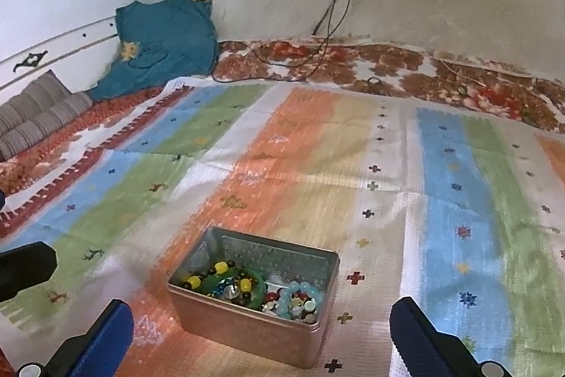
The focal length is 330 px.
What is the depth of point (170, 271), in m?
0.38
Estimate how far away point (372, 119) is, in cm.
66.1
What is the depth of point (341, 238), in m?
0.41
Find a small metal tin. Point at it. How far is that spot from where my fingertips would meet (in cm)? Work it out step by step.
Where the fingertips would meet: at (269, 306), depth ≈ 12.9 cm
Small metal tin: at (257, 332), depth ≈ 26.7 cm
Forward = object depth − fingertip depth = 26.7 − 12.9 = 13.8 cm
Right of the fingertips ≈ -0.9 cm
Down from the fingertips ≈ 6.3 cm
Total distance = √(forward² + right² + down²) = √(13.8² + (-0.9)² + 6.3²) = 15.2 cm
